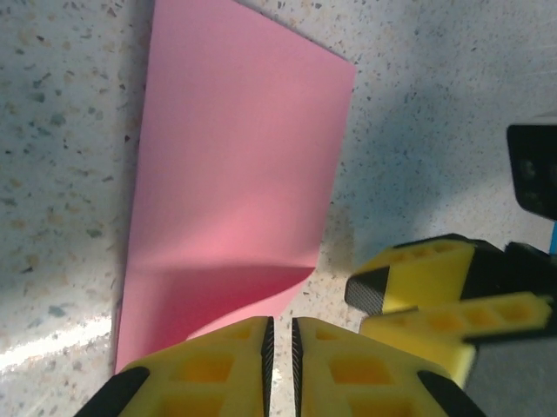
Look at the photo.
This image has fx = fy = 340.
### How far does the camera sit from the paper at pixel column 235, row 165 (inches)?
I'd say 5.3 in.

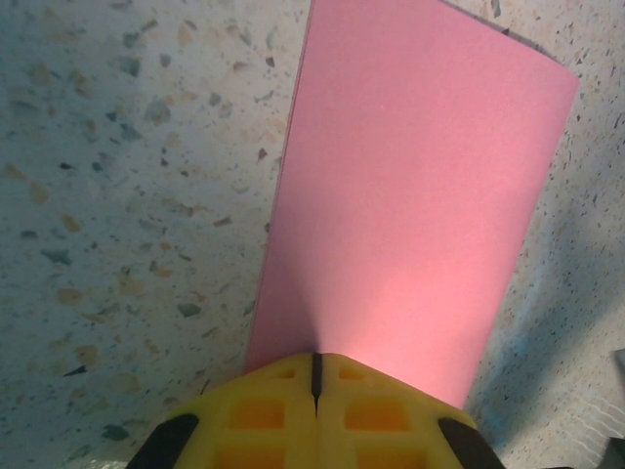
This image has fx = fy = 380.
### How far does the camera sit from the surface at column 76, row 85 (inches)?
I'd say 2.0 in.

